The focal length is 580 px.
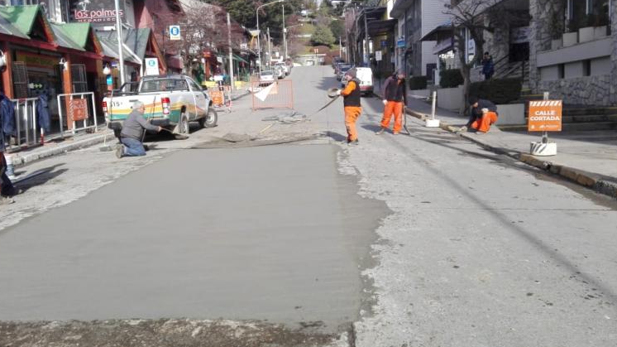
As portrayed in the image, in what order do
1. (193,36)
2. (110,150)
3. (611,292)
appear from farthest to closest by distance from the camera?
(193,36) > (110,150) > (611,292)

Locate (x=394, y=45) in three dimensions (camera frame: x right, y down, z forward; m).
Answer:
(9.29, -13.91, 62.64)

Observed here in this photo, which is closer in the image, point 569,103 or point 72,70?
point 569,103

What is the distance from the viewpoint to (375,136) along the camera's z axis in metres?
16.3

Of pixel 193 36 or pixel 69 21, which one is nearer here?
pixel 69 21

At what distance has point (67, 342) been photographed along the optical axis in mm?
3895

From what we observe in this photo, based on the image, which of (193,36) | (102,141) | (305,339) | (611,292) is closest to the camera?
(305,339)

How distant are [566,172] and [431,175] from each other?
7.65ft

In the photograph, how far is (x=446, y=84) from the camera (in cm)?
2839

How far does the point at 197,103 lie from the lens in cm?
1917

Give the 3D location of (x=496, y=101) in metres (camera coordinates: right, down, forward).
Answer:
(6.69, -2.56, 20.53)

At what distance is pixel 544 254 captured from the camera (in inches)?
220

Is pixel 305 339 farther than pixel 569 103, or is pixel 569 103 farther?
pixel 569 103

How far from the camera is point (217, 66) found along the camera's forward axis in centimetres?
6109

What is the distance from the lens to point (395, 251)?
18.9 ft

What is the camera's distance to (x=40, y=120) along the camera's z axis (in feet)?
53.0

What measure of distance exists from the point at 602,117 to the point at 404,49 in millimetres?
37374

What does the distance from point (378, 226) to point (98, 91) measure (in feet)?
79.2

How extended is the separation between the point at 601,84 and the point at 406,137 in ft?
23.2

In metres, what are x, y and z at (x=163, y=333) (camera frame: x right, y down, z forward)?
(-1.01, 1.11, 3.98)

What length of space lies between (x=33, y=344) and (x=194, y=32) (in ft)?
132

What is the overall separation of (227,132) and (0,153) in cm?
1037

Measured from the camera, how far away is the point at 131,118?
13470 mm
